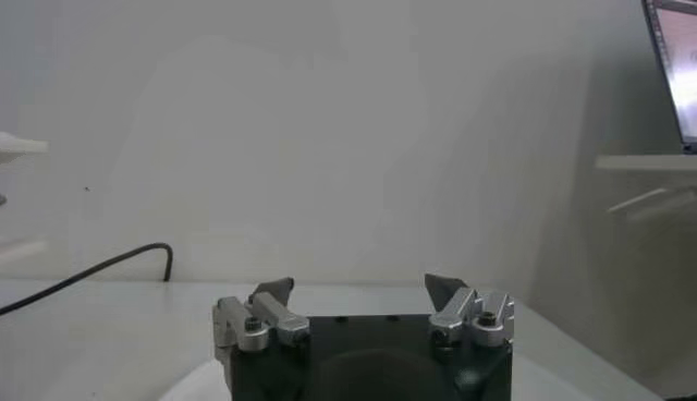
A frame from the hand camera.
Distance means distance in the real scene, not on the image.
(1) Report the point-to-point distance between the point at (x=673, y=149) and the point at (x=223, y=86).
Solution: 75.3 centimeters
(2) Report the point-to-point distance between the point at (x=621, y=355) and the point at (x=473, y=63).
Solution: 59.5 centimeters
(3) Report the point-to-point distance between the point at (x=382, y=229) and the point at (x=76, y=327).
Solution: 39.9 centimeters
